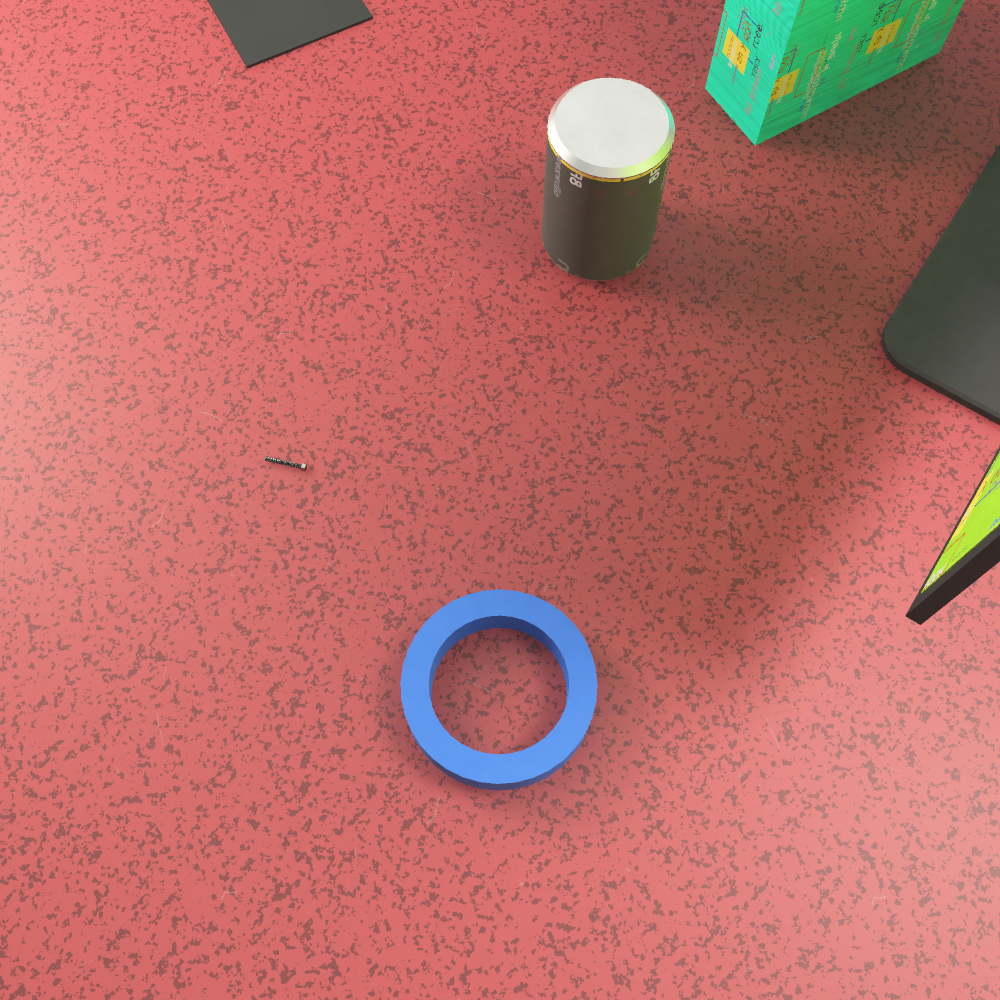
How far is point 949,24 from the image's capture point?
76.9cm

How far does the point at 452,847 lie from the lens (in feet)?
1.909

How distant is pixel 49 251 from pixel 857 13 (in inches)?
21.52

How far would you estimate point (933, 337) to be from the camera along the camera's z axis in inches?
27.25

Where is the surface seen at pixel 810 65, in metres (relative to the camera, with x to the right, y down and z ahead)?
(0.203, -0.283, 0.714)

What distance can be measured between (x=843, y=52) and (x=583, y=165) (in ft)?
0.759

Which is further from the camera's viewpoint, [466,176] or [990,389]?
[466,176]

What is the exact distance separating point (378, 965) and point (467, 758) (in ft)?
0.369

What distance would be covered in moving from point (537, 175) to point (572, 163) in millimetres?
134

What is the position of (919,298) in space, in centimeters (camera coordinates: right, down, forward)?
(26.9, -12.9, 70.3)

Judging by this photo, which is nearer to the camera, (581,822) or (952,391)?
(581,822)

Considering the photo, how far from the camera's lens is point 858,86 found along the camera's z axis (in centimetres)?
77.2

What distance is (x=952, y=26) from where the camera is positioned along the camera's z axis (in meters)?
0.807

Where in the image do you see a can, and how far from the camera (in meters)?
(604, 177), 0.622 meters

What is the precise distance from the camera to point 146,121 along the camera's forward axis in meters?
0.773

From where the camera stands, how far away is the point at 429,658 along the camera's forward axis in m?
0.597

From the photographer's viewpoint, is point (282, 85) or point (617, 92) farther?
point (282, 85)

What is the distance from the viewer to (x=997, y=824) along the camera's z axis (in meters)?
0.586
